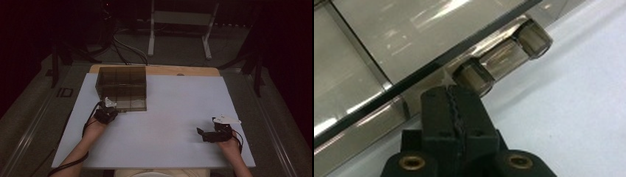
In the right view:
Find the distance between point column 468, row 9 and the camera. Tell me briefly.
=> Relative to the camera, point column 468, row 9 sits at a depth of 13cm.
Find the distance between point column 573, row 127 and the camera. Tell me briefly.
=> Relative to the camera, point column 573, row 127 sits at a depth of 11cm.
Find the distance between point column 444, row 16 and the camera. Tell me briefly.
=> Relative to the camera, point column 444, row 16 sits at a depth of 13cm.
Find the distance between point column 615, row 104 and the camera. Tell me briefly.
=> Relative to the camera, point column 615, row 104 sits at a depth of 12cm.
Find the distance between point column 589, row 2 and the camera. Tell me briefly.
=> Relative to the camera, point column 589, row 2 sits at a depth of 14cm.
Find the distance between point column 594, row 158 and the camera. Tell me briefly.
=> Relative to the camera, point column 594, row 158 sits at a depth of 11cm.
